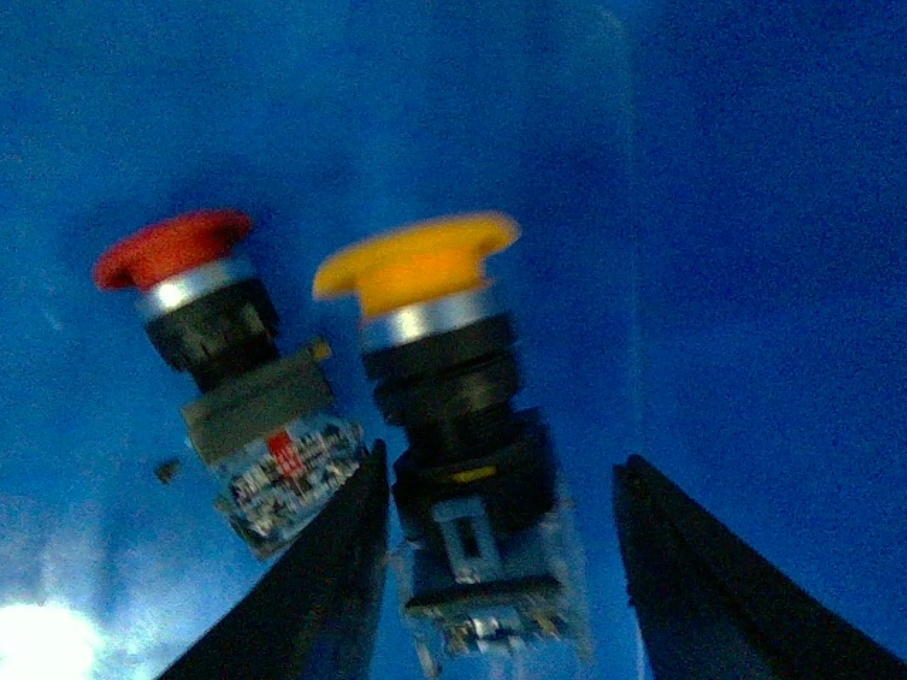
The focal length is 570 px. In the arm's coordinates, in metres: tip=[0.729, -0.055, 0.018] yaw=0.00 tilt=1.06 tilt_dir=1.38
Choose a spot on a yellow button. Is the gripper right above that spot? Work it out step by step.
Yellow button: at (432, 398)
Spot straight below the gripper: (498, 473)
Offset right in the image ≈ -0.014 m
Offset up in the image ≈ 0.010 m
Image right, in the arm's axes = (cos(yaw), sin(yaw)) = (cos(0.00), sin(0.00)) = (1.000, 0.000)
Image up, in the arm's axes = (-sin(yaw), cos(yaw)) = (0.000, 1.000)
Move = offset right × image right + offset up × image up = -0.014 × (1.000, 0.000) + 0.010 × (0.000, 1.000) = (-0.014, 0.010) m
New position = tip + move = (0.729, -0.055) + (-0.014, 0.010) = (0.715, -0.045) m
Distance to move = √((-0.014)² + 0.010²) = 0.017 m
Lined up (within 0.02 m)? 0.017 < 0.02, so yes
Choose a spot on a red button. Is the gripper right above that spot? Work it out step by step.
Red button: at (214, 356)
Spot straight below the gripper: (498, 473)
Offset right in the image ≈ -0.054 m
Offset up in the image ≈ 0.027 m
Image right, in the arm's axes = (cos(yaw), sin(yaw)) = (cos(0.00), sin(0.00)) = (1.000, 0.000)
Image up, in the arm's axes = (-sin(yaw), cos(yaw)) = (0.000, 1.000)
Move = offset right × image right + offset up × image up = -0.054 × (1.000, 0.000) + 0.027 × (0.000, 1.000) = (-0.054, 0.027) m
New position = tip + move = (0.729, -0.055) + (-0.054, 0.027) = (0.675, -0.028) m
Distance to move = √((-0.054)² + 0.027²) = 0.060 m
Lined up (within 0.02 m)? 0.060 ≥ 0.02, so no
